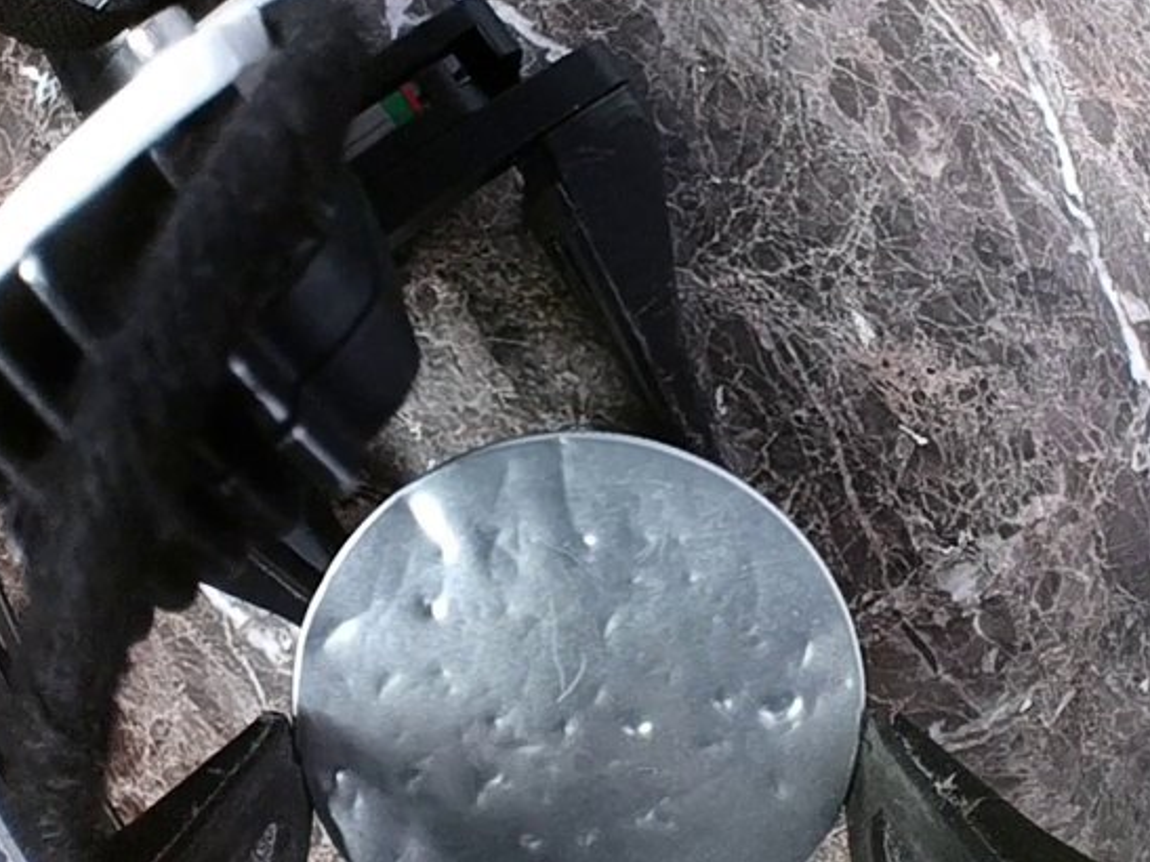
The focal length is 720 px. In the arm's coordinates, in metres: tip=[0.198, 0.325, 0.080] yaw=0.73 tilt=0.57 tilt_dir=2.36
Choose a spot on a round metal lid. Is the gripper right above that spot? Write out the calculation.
Round metal lid: at (579, 661)
Going straight down, the gripper lands at: (577, 760)
Offset right in the picture ≈ 0.000 m
Offset up in the picture ≈ 0.016 m
Picture right, in the arm's axes = (cos(yaw), sin(yaw)) = (cos(0.73), sin(0.73)) = (0.745, 0.667)
Picture up, in the arm's axes = (-sin(yaw), cos(yaw)) = (-0.667, 0.745)
Move = offset right × picture right + offset up × picture up = 0.000 × (0.745, 0.667) + 0.016 × (-0.667, 0.745) = (-0.011, 0.012) m
Target = tip + move = (0.198, 0.325) + (-0.011, 0.012) = (0.187, 0.337) m
Distance to move = √((-0.011)² + 0.012²) = 0.016 m
Lined up (within 0.02 m)? 0.016 < 0.02, so yes
